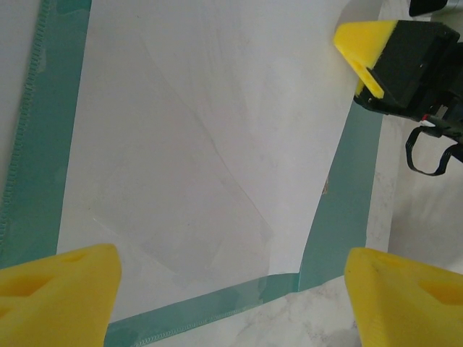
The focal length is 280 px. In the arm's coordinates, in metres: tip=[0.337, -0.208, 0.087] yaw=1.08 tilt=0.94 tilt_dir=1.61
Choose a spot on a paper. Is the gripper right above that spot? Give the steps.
Paper: at (214, 103)
Going straight down, the gripper lands at: (121, 220)
Offset right in the image: about 0.065 m
Offset up in the image: about 0.067 m
Image right, in the arm's axes = (cos(yaw), sin(yaw)) = (cos(1.08), sin(1.08)) = (0.471, 0.882)
Image up, in the arm's axes = (-sin(yaw), cos(yaw)) = (-0.882, 0.471)
Move = offset right * image right + offset up * image up = 0.065 * (0.471, 0.882) + 0.067 * (-0.882, 0.471) = (-0.028, 0.089) m
Target = tip + move = (0.337, -0.208) + (-0.028, 0.089) = (0.309, -0.119) m
Length of the move = sqrt((-0.028)^2 + 0.089^2) = 0.093 m
Lined up (within 0.02 m)? 0.093 >= 0.02, so no
